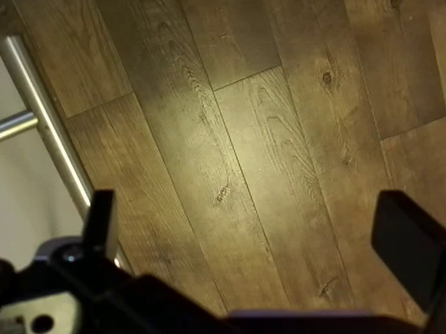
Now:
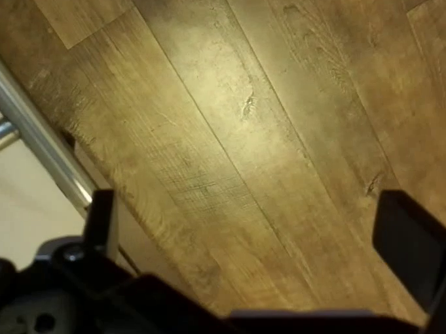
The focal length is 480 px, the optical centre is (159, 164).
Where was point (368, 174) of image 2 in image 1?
[324, 277]
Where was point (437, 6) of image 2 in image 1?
[410, 140]
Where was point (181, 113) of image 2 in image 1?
[159, 190]
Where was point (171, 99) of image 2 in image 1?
[152, 176]
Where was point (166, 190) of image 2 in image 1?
[134, 255]
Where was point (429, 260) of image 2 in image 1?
on the gripper
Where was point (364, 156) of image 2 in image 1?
[323, 260]
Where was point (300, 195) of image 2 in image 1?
[258, 284]
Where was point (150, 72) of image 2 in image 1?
[138, 150]
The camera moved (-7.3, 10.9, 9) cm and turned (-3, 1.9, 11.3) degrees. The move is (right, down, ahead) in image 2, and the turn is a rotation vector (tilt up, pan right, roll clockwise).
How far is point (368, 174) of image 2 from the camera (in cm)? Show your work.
Same point in image 1: (324, 277)
Lens distortion: small
Without the rotation = (324, 277) rotated by (3, -1.9, -11.3) degrees = (321, 218)
Shift in x = 321 − 368 = -47 px
Pixels from centre = 321 − 159 = 162 px
Depth = (focal length × move right − pixels from centre × move ahead) ÷ shift = (480 × (-7.3) − 162 × 9) ÷ (-47) = (-3504 − 1458) ÷ (-47) = -4962 ÷ (-47) = 105.6 cm
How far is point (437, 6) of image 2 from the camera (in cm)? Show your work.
Same point in image 1: (410, 140)
Lens distortion: small
Without the rotation = (410, 140) rotated by (3, -1.9, -11.3) degrees = (380, 69)
Shift in y = 69 − 6 = 63 px
Pixels from centre = 69 − 164 = -95 px
Depth = (focal length × move down − pixels from centre × move ahead) ÷ shift = (480 × 10.9 − (-95) × 9) ÷ 63 = (5232 − (-855)) ÷ 63 = 6087 ÷ 63 = 96.6 cm
